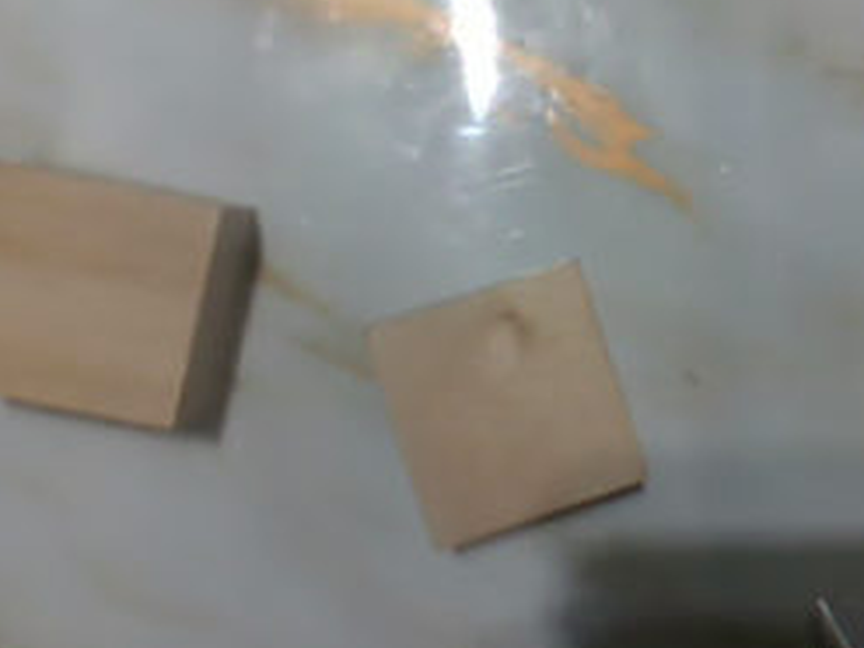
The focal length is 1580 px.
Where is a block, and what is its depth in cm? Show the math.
Pixel: (515, 429)
Edges: (470, 294), (544, 517)
Size in the image = √((544 - 470)² + (517 - 294)²) = 235 px
Physical size ≈ 5.0 cm
Depth = focal length × physical size / size in the image = 1580 × 5.0 / 235 = 33.6 cm
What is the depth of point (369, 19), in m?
0.38
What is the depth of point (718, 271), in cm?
38.6
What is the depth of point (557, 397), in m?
0.34
